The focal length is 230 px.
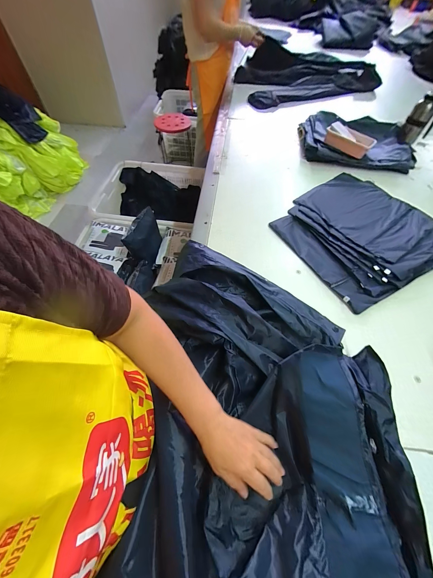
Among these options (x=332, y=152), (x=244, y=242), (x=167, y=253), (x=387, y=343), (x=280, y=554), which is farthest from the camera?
(x=167, y=253)

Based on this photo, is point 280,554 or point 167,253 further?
point 167,253

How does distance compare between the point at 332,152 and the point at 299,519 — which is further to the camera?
the point at 332,152

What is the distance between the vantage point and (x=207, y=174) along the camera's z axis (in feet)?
2.623

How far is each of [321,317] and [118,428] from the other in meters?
0.456

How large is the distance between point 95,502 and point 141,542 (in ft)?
0.671

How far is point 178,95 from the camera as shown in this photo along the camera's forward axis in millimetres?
2093

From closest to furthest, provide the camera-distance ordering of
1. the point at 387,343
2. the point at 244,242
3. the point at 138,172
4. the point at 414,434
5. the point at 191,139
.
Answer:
the point at 414,434
the point at 387,343
the point at 244,242
the point at 138,172
the point at 191,139

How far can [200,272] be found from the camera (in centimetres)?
53.7

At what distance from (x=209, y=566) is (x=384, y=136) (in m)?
1.421

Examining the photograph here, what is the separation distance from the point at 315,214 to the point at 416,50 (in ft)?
7.244

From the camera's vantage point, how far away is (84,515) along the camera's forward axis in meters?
0.182

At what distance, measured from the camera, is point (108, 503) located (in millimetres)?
208

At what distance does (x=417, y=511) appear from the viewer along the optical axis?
0.326 metres

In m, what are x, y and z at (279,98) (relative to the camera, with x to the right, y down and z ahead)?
(0.314, -0.950, 1.145)

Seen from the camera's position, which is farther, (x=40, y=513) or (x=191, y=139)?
(x=191, y=139)

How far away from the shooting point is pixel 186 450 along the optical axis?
13.97 inches

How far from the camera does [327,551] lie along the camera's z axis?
1.043 feet

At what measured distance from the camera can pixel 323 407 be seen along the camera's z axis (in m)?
0.392

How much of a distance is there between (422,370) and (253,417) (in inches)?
14.72

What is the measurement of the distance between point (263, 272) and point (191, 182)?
137.7 centimetres

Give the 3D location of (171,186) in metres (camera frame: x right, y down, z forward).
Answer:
(-0.324, -0.739, 1.637)

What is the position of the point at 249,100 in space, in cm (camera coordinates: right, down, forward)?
(17.0, -96.8, 117.3)
